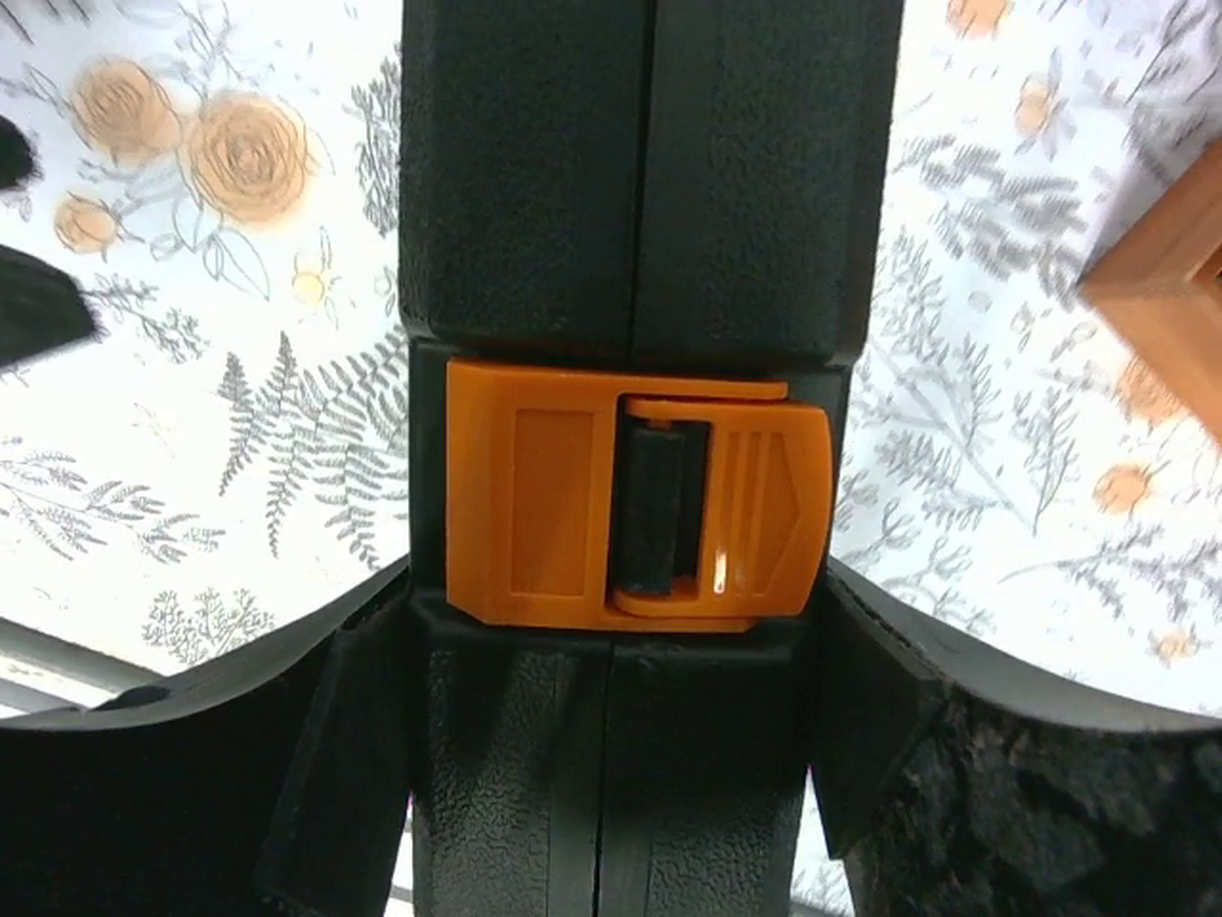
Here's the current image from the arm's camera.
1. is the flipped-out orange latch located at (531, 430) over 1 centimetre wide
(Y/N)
Y
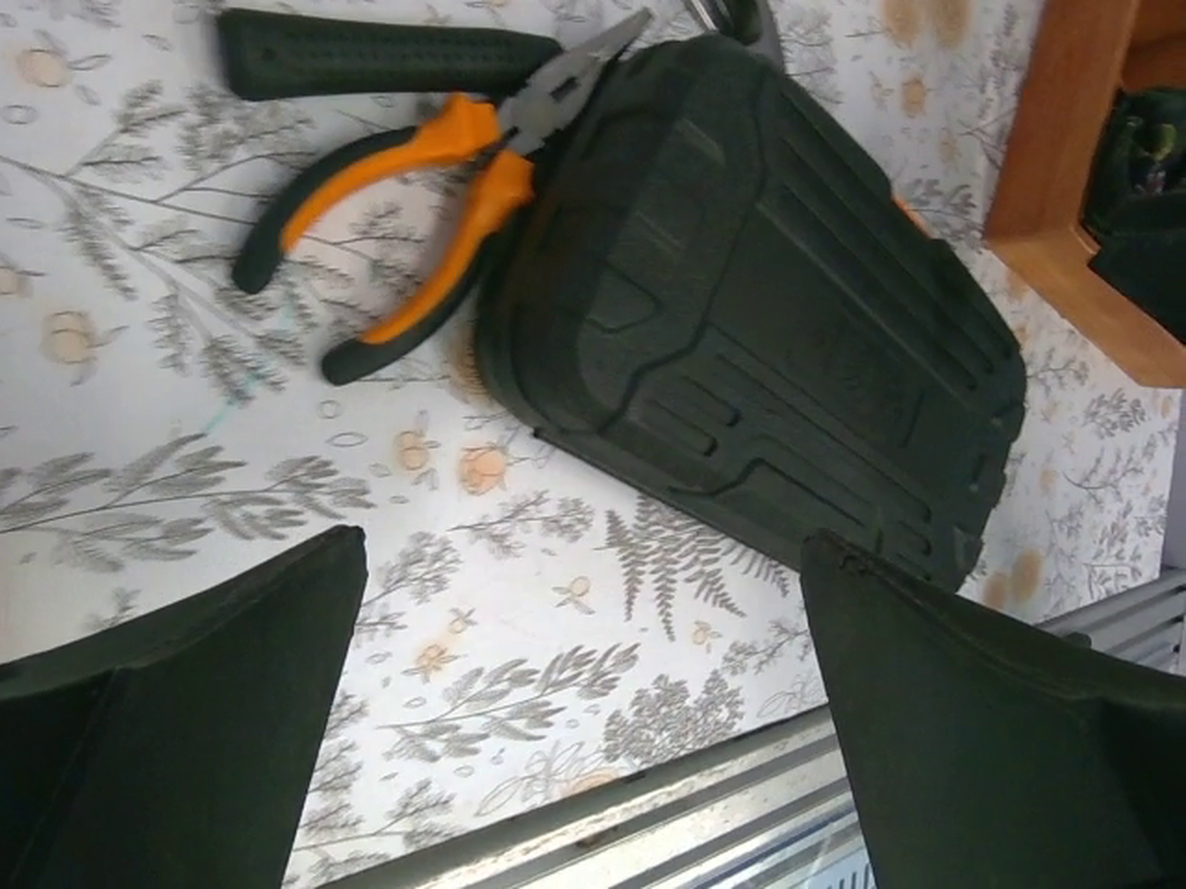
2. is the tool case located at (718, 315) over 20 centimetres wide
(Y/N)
N
